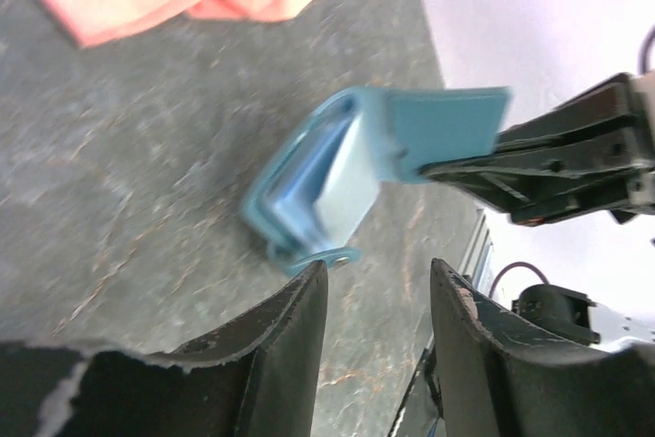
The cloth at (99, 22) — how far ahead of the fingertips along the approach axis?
around 3.2 in

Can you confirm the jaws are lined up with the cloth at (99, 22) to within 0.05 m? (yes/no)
no

